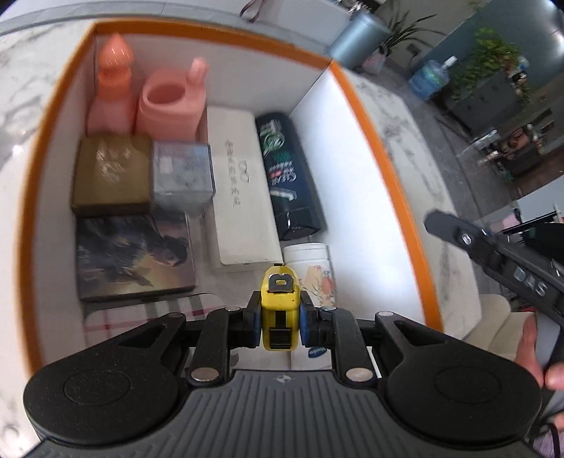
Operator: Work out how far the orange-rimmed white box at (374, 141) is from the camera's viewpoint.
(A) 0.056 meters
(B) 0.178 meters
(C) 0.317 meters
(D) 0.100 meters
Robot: (B) 0.178 meters
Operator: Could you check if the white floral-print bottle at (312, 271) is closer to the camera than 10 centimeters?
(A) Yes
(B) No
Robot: (B) No
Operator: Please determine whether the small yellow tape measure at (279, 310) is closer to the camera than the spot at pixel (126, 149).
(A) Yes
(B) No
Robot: (A) Yes
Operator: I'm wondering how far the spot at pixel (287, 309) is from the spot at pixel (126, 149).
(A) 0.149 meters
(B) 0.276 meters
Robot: (A) 0.149 meters
